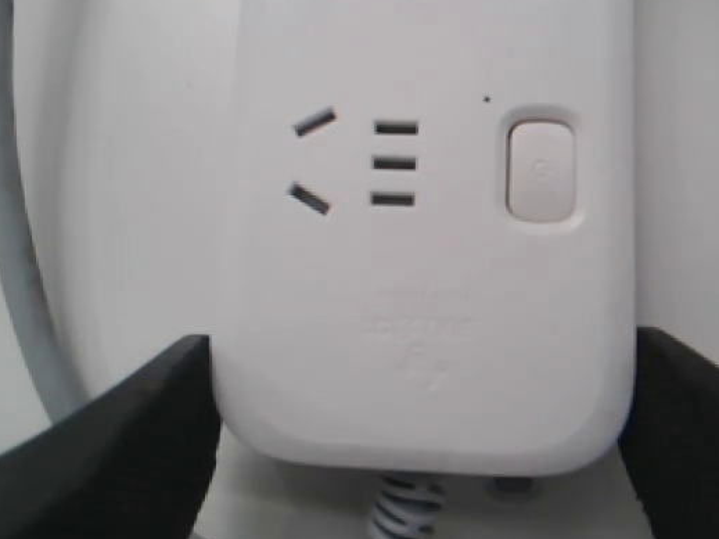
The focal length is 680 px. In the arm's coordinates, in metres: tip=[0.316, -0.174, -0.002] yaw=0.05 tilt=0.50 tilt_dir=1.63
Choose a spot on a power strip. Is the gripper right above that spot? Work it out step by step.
Power strip: at (425, 306)
Going straight down, the gripper lands at: (422, 408)
Offset right in the picture ≈ 0.000 m
Offset up in the picture ≈ 0.017 m
Picture right, in the arm's axes = (cos(yaw), sin(yaw)) = (cos(0.05), sin(0.05)) = (0.999, 0.050)
Picture up, in the arm's axes = (-sin(yaw), cos(yaw)) = (-0.050, 0.999)
Move = offset right · picture right + offset up · picture up = 0.000 · (0.999, 0.050) + 0.017 · (-0.050, 0.999) = (-0.001, 0.017) m
New position = tip + move = (0.316, -0.174) + (-0.001, 0.017) = (0.315, -0.157) m
Distance to move = √((-0.001)² + 0.017²) = 0.017 m
Lined up (within 0.02 m)? 0.017 < 0.02, so yes
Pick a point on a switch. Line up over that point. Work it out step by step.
Switch: at (540, 146)
Going straight down, the gripper lands at: (422, 408)
Offset right in the picture ≈ 0.019 m
Offset up in the picture ≈ 0.044 m
Picture right, in the arm's axes = (cos(yaw), sin(yaw)) = (cos(0.05), sin(0.05)) = (0.999, 0.050)
Picture up, in the arm's axes = (-sin(yaw), cos(yaw)) = (-0.050, 0.999)
Move = offset right · picture right + offset up · picture up = 0.019 · (0.999, 0.050) + 0.044 · (-0.050, 0.999) = (0.017, 0.045) m
New position = tip + move = (0.316, -0.174) + (0.017, 0.045) = (0.333, -0.129) m
Distance to move = √(0.017² + 0.045²) = 0.048 m
Lined up before moving (within 0.02 m)? 0.048 ≥ 0.02, so no
